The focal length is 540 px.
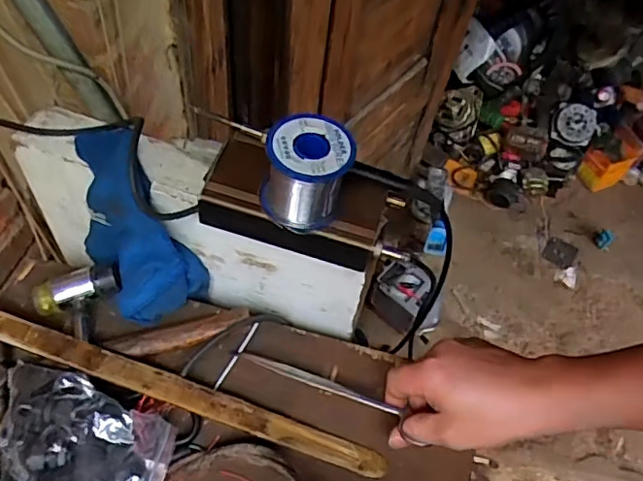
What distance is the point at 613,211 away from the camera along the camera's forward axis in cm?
118.6

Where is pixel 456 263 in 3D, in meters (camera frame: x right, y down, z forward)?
(0.304, 0.051, 1.216)

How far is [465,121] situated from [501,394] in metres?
0.88

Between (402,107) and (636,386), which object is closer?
(636,386)

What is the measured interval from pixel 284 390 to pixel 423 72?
0.60m

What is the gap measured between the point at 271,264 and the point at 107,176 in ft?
0.52

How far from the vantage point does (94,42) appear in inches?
19.00

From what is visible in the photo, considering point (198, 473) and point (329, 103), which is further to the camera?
point (329, 103)

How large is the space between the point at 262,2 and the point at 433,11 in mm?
273

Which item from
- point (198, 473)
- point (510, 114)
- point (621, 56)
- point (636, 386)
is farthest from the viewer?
point (510, 114)

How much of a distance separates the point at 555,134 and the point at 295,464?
0.94 meters

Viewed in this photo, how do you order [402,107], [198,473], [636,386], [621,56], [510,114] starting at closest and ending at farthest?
[636,386] → [198,473] → [402,107] → [621,56] → [510,114]

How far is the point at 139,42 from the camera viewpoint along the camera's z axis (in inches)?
22.68

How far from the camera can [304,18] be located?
1.968 ft

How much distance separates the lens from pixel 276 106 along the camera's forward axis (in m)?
0.74

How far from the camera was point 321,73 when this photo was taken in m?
0.70

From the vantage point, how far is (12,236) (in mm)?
685

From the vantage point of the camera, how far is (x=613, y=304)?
118.8 centimetres

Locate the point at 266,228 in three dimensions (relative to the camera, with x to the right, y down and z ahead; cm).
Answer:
(-4.3, -0.9, 41.9)

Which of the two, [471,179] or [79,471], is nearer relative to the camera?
[79,471]

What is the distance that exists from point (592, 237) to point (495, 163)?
262mm

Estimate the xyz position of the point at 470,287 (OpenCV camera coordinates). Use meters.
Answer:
(0.334, 0.105, 1.218)

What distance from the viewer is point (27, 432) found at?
0.39m
